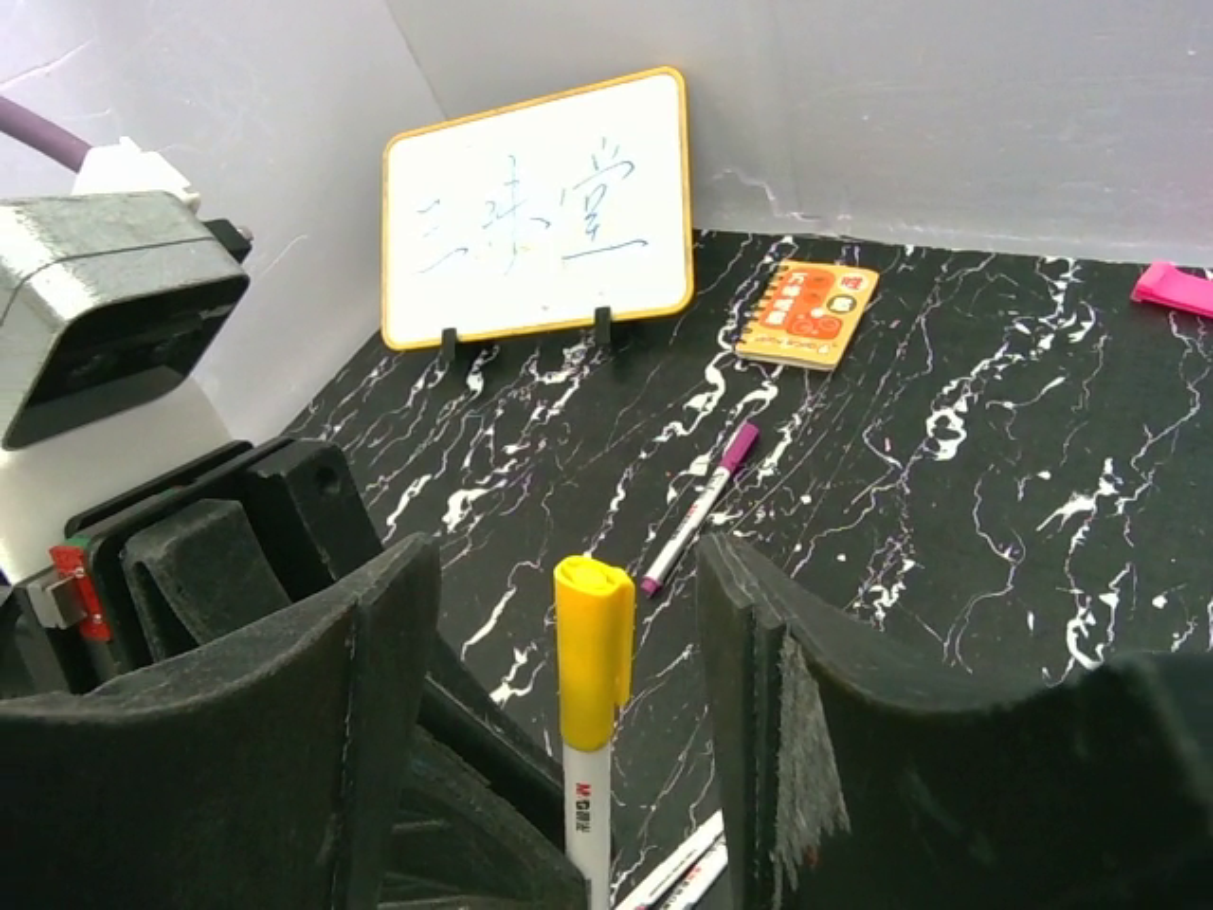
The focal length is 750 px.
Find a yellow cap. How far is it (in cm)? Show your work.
Position in the image: (596, 592)
Opposite edges: (557, 654), (631, 651)
Size in the image = sqrt((631 - 557)**2 + (654 - 651)**2) = 74 px
Physical size ~ 1.4 cm
Depth = focal length * physical size / size in the image = 750 * 1.4 / 74 = 14.2 cm
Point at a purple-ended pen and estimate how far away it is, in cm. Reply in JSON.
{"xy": [743, 440], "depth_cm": 50.7}
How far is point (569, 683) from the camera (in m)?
0.14
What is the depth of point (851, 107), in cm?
56.0
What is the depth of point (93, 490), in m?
0.15
